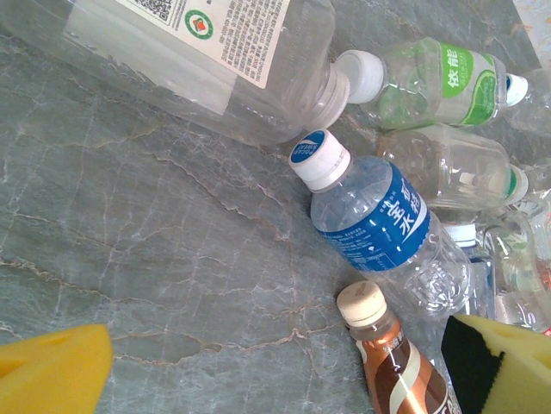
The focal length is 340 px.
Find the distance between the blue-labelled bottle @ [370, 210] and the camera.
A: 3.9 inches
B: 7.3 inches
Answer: B
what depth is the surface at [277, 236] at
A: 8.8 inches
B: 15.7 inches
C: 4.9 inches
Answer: A
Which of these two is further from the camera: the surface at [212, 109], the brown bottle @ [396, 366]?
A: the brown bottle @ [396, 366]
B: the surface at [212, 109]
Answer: A
